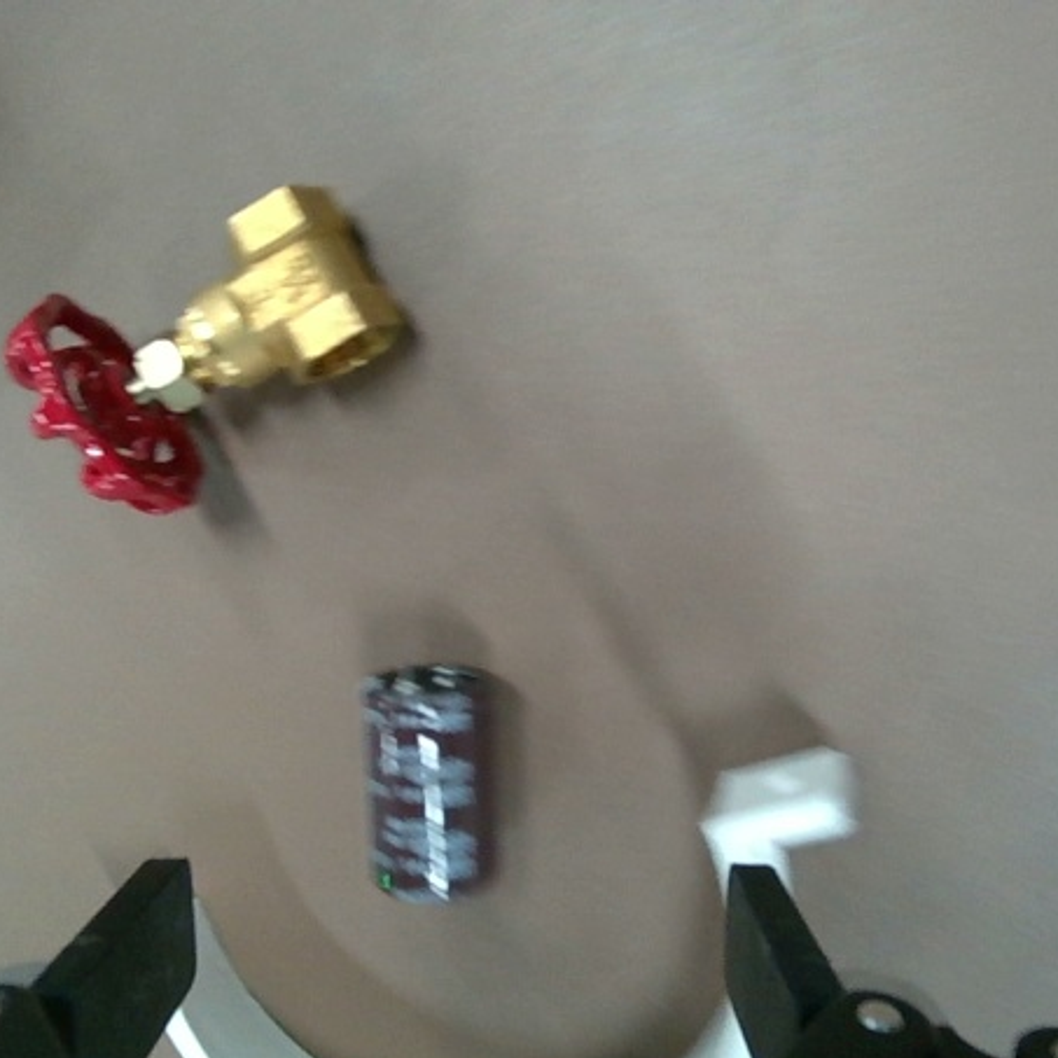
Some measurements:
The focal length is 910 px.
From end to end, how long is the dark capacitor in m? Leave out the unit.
0.051
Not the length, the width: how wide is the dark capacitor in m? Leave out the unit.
0.027
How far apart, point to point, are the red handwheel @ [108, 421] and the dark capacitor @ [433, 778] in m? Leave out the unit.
0.102
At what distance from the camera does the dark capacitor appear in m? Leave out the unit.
0.194
